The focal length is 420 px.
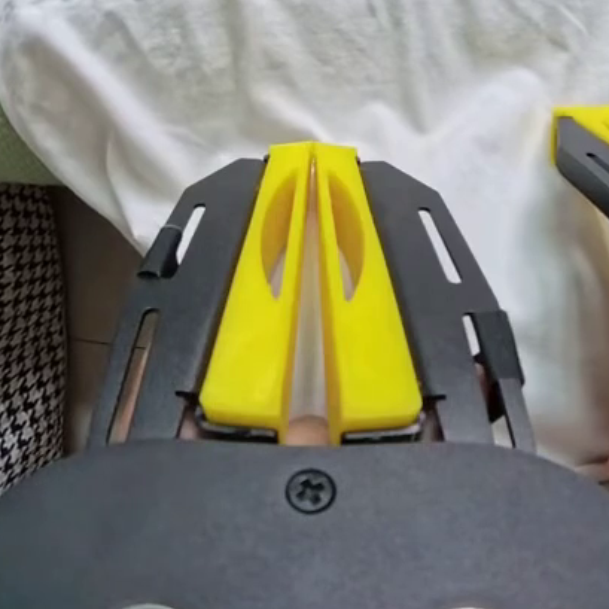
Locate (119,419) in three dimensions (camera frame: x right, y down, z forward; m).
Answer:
(-0.033, 0.022, 0.073)

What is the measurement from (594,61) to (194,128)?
0.732ft

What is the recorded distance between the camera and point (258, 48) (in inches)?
7.21

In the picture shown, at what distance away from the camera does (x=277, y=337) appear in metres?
0.079

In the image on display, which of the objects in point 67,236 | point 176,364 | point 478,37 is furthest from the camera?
point 67,236

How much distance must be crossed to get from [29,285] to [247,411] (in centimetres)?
62.7

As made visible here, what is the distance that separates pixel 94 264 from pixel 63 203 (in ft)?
0.390

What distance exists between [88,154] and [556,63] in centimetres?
26.7

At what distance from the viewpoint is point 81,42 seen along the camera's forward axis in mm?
179

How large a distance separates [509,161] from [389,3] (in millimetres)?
103

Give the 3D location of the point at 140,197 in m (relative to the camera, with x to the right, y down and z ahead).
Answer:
(-0.089, -0.054, 0.211)

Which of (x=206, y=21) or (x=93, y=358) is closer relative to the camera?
(x=206, y=21)

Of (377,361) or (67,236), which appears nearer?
(377,361)

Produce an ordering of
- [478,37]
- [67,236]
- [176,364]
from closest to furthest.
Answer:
1. [176,364]
2. [478,37]
3. [67,236]

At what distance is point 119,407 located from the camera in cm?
7.4

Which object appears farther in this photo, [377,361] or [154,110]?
[154,110]

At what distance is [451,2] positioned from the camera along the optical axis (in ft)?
0.550

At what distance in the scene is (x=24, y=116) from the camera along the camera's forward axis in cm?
20.3

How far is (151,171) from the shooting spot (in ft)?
0.667

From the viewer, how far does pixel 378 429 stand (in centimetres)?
7.2

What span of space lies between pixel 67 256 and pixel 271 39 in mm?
635

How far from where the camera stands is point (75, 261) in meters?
0.674

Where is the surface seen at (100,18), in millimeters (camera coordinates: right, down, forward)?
(-117, -148, 177)
